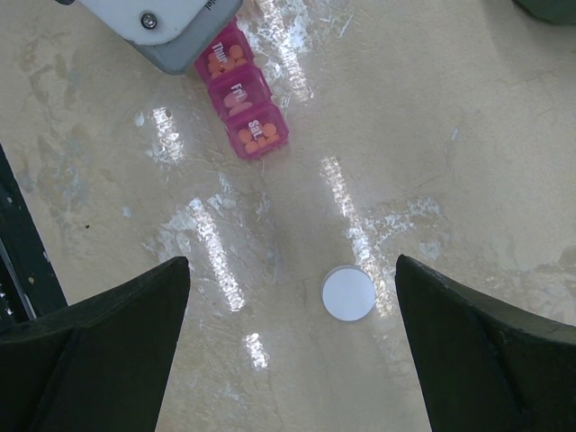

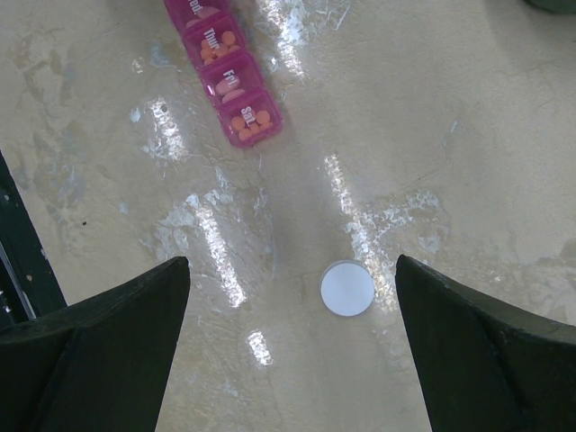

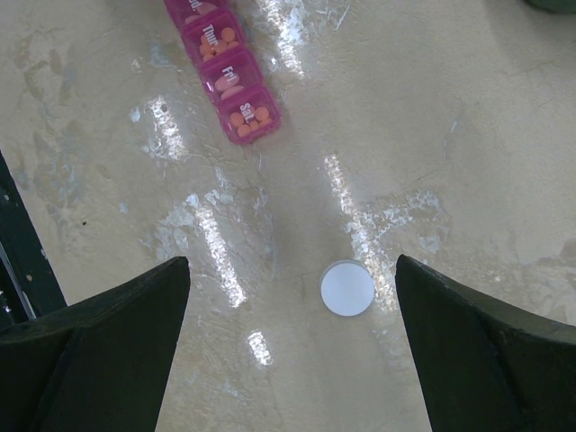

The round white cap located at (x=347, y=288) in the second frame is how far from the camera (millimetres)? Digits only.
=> 254
